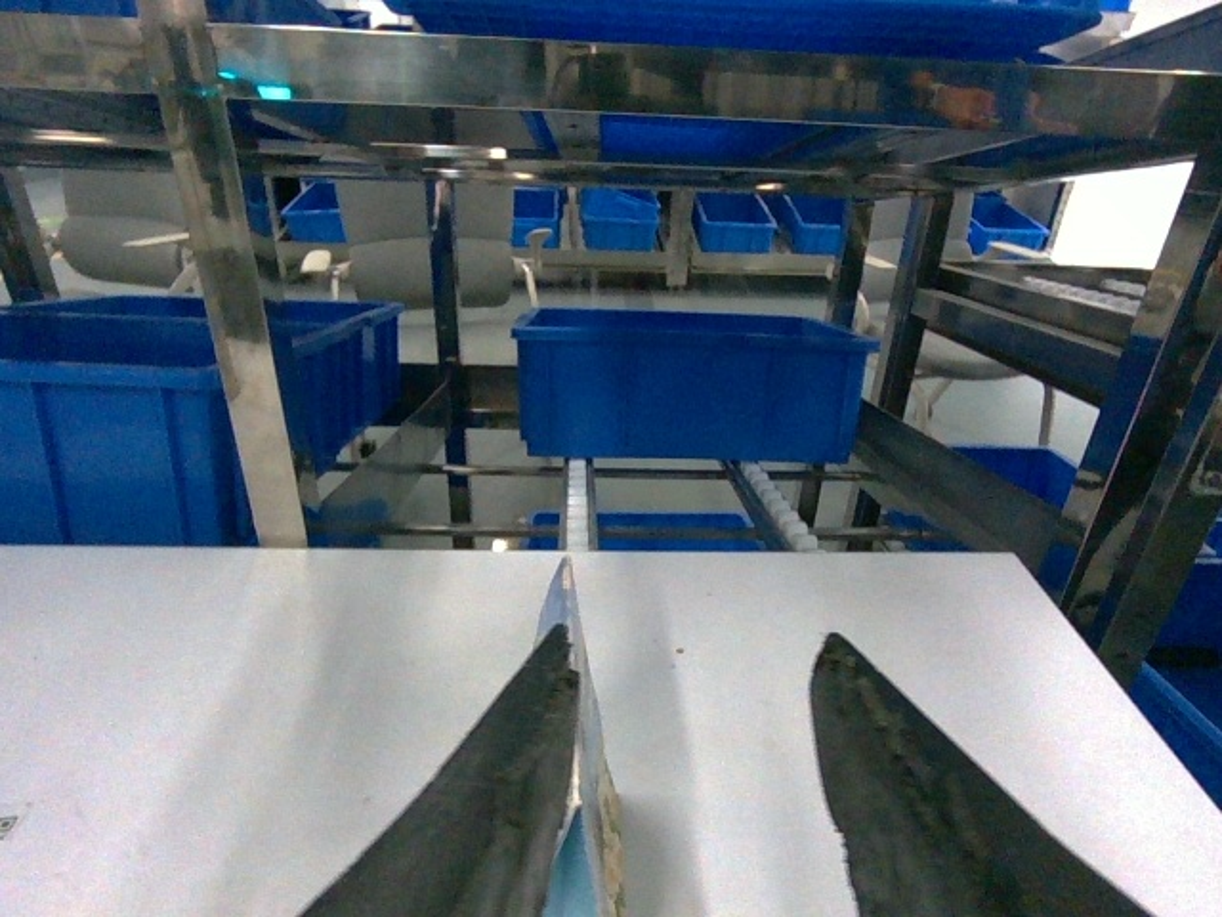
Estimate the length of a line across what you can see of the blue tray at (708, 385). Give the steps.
Actual size ≈ 43.0 cm
Endpoints: (521, 382), (861, 388)
Size in pixels = √((861 - 521)² + (388 - 382)²) = 340 px
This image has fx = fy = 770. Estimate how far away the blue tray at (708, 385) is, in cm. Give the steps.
Distance from the camera = focal length × actual size / size in pixels = 770 × 43.0 / 340 = 97.4 cm
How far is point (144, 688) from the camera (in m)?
0.449
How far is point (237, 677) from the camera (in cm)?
45.9
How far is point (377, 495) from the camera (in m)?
0.827
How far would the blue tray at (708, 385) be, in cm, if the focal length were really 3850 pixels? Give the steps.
Distance from the camera = focal length × actual size / size in pixels = 3850 × 43.0 / 340 = 486.9 cm
